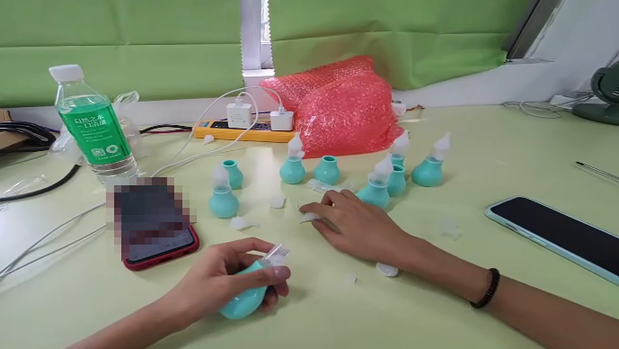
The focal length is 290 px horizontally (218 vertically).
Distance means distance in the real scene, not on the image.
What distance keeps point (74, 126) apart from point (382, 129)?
1.631 feet

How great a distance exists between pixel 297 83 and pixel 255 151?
0.196m

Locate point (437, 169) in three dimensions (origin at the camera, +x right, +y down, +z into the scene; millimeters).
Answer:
(175, -13, 455)

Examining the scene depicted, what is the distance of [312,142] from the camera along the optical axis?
505mm

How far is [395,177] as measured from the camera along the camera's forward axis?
415mm

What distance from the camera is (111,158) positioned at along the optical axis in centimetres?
34.1

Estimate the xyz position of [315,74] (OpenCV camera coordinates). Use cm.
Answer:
(1.3, -27.5, 58.1)

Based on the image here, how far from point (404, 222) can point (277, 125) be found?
0.961 ft

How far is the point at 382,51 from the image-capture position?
0.611 m

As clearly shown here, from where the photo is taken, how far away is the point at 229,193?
1.151 ft

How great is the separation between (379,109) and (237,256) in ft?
1.390

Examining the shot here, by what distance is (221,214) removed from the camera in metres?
0.355

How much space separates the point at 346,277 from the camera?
309mm

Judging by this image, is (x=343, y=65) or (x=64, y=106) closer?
(x=64, y=106)

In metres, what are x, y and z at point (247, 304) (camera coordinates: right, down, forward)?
(-0.053, 0.138, 0.244)

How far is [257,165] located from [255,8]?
43.7 centimetres

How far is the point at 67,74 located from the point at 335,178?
39.2cm

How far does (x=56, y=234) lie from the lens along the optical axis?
29.6 centimetres

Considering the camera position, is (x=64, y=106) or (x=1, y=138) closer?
(x=64, y=106)

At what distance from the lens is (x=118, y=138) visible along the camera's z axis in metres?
0.337
